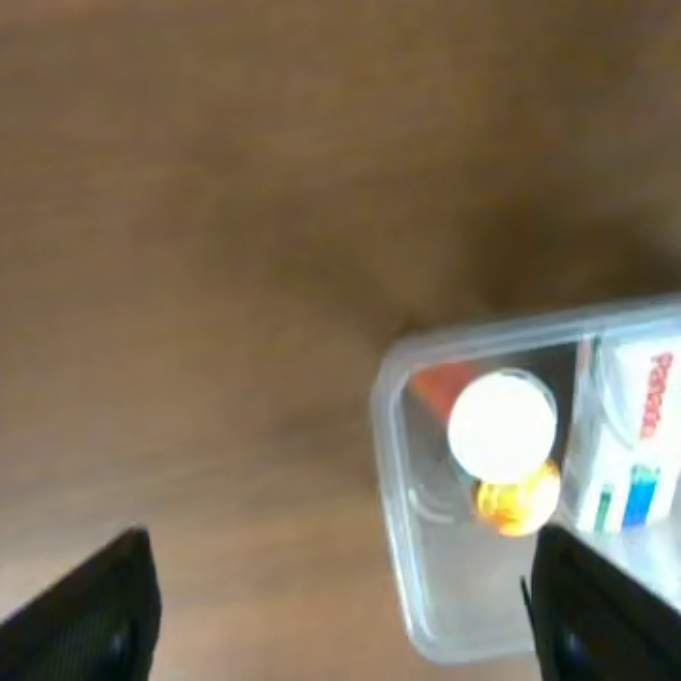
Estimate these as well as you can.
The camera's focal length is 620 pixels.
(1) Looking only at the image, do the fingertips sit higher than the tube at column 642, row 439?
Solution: no
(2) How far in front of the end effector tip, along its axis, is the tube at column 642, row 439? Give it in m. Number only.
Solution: 0.17
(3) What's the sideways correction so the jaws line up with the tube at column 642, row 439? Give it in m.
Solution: right: 0.14
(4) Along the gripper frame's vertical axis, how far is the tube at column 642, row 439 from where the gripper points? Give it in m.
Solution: down: 0.10
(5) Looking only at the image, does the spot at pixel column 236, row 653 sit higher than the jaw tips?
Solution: no
